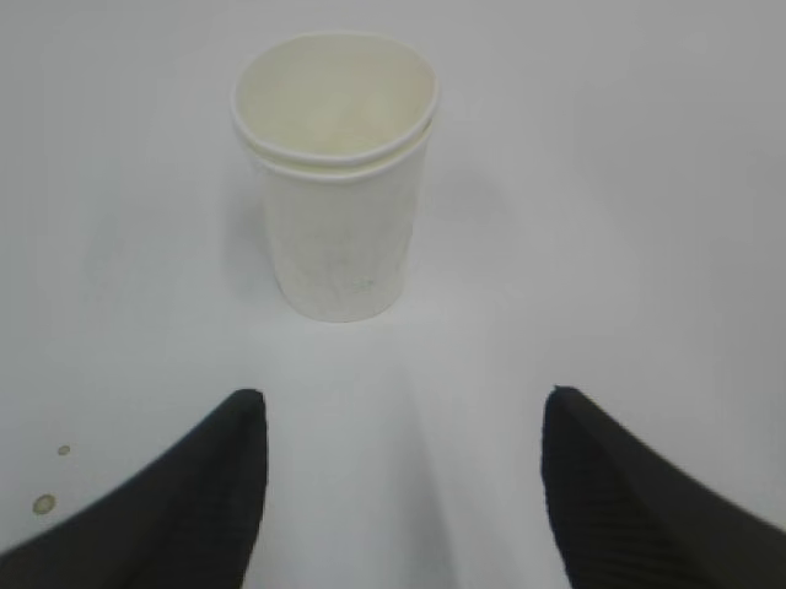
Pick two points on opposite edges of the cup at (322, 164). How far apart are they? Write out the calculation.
Physical size ≈ 10.5 cm
Edges: (296, 309), (347, 31)
Size in pixels = sqrt((347 - 296)^2 + (309 - 31)^2) = 283 px
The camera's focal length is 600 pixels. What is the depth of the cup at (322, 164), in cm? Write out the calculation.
Depth = focal length * physical size / size in pixels = 600 * 10.5 / 283 = 22.3 cm
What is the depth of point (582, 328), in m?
0.241
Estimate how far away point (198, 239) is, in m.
0.267
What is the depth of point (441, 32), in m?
0.417
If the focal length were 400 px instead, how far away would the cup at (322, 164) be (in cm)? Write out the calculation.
Depth = focal length * physical size / size in pixels = 400 * 10.5 / 283 = 14.8 cm
